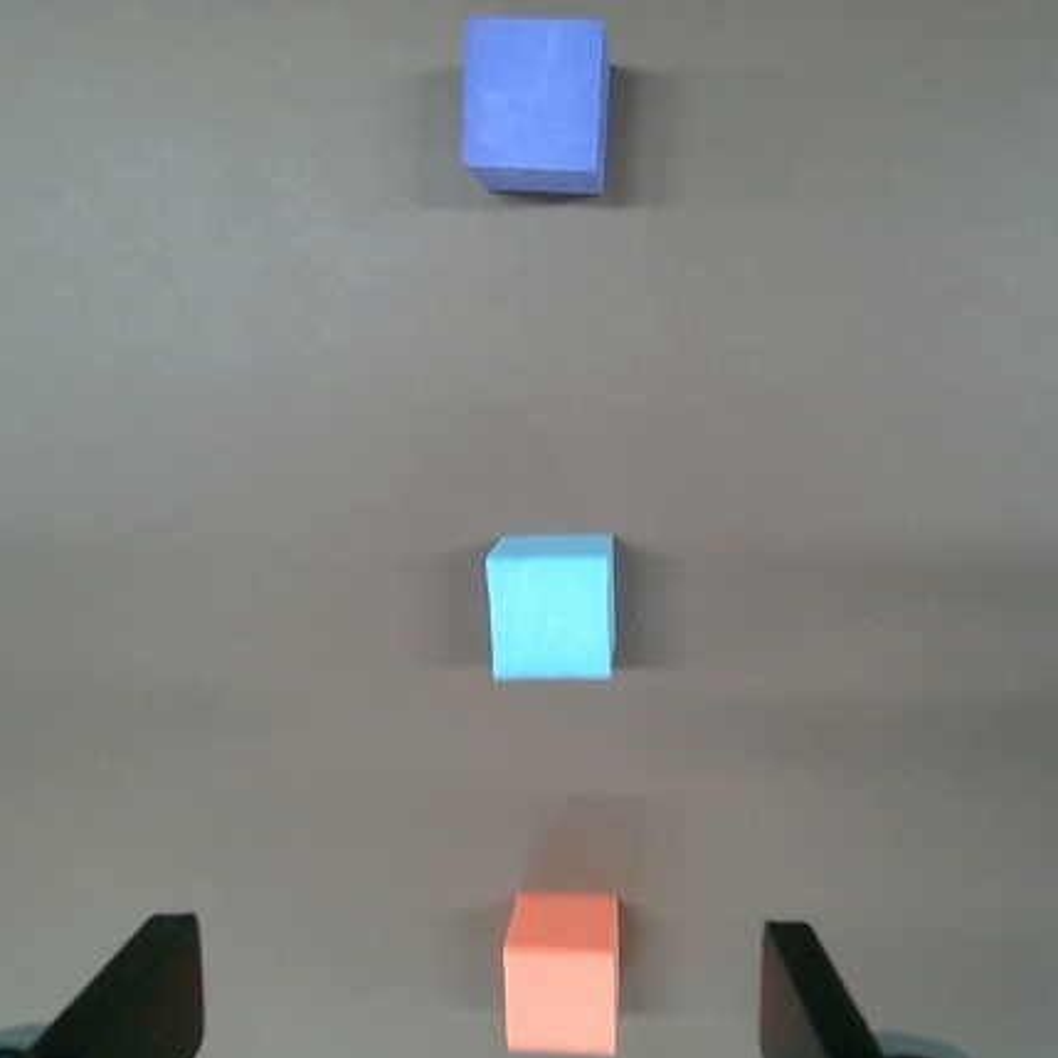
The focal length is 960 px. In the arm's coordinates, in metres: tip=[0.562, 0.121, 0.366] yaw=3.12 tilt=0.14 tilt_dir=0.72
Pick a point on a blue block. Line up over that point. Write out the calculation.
Blue block: pixel (533, 72)
Where the gripper would land: (589, 590)
Gap right in the picture: about -0.024 m
Gap up in the picture: about 0.228 m
Picture right, in the arm's axes = (cos(yaw), sin(yaw)) = (cos(3.12), sin(3.12)) = (-1.000, 0.022)
Picture up, in the arm's axes = (-sin(yaw), cos(yaw)) = (-0.022, -1.000)
Move = gap right * picture right + gap up * picture up = -0.024 * (-1.000, 0.022) + 0.228 * (-0.022, -1.000) = (0.019, -0.229) m
Target = tip + move = (0.562, 0.121) + (0.019, -0.229) = (0.581, -0.108) m
Distance to move = sqrt(0.019^2 + (-0.229)^2) = 0.230 m
Already lined up (within 0.02 m)? 0.230 >= 0.02, so no
